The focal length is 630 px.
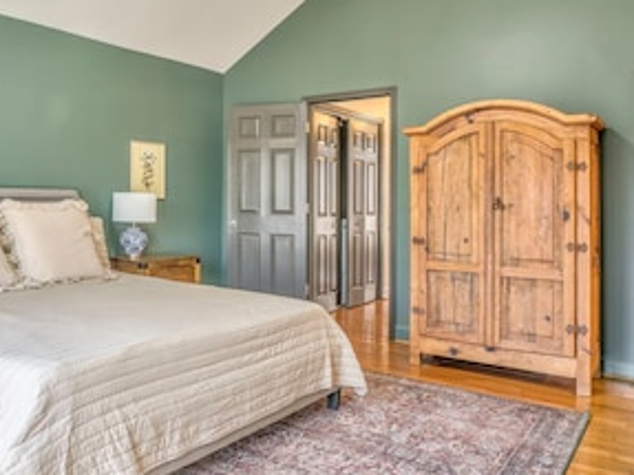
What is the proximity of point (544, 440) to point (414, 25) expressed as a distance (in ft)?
10.5

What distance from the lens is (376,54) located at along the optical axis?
17.6 feet

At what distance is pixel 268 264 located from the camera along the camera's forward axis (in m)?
5.84

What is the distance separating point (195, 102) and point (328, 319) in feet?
10.5

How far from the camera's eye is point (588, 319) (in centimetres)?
424

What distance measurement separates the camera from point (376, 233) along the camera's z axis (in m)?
7.66

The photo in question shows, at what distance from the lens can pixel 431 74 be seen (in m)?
5.15

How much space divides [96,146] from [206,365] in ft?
9.51

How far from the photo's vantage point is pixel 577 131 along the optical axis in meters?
4.15

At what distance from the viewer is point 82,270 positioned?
3761 mm

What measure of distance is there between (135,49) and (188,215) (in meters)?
1.64

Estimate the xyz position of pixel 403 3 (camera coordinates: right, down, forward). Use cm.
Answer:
(66, -191, 521)

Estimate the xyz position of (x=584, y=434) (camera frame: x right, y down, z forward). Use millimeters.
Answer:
(1256, 948, 3592)

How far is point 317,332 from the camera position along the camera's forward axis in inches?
132

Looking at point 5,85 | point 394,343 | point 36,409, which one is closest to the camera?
point 36,409

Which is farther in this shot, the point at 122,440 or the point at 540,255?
the point at 540,255

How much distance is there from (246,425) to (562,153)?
260 cm

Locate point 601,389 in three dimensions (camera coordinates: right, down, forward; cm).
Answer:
(166, 90, 445)

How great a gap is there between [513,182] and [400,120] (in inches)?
47.7

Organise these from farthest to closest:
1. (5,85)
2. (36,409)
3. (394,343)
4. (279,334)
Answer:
(394,343) → (5,85) → (279,334) → (36,409)

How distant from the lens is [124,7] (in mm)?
4601

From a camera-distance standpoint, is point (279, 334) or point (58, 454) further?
point (279, 334)

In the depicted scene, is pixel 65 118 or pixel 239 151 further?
pixel 239 151
